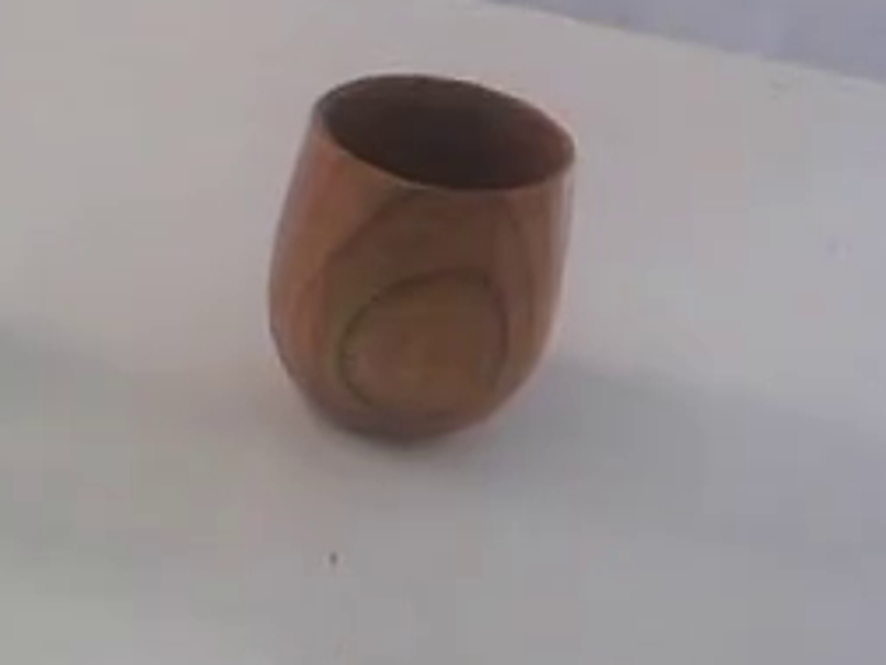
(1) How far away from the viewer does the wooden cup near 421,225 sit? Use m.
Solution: About 0.425 metres
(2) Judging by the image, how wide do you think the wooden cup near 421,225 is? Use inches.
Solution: About 3.0 inches
